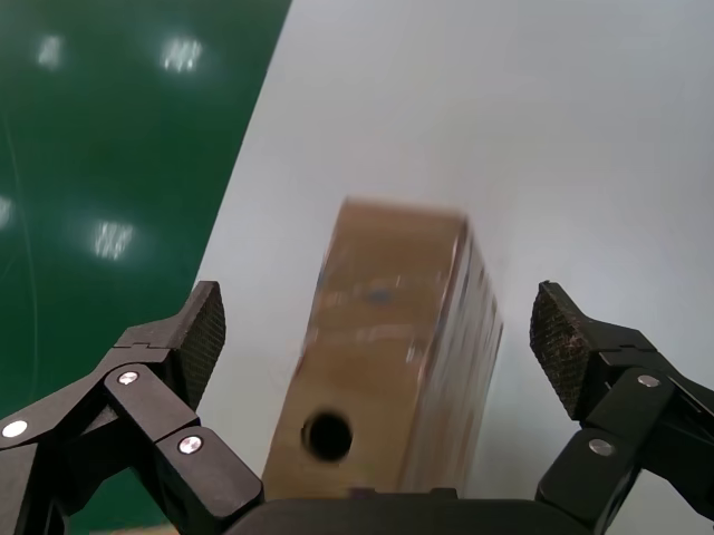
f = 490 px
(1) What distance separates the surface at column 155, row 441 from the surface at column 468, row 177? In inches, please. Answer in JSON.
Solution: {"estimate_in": 14.3}
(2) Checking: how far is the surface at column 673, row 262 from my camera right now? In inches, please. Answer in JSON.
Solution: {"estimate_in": 13.5}
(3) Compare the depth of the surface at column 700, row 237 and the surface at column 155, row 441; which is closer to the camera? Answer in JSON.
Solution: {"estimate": "surface at column 155, row 441"}
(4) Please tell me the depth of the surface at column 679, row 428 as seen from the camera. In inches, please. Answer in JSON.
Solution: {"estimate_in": 3.9}
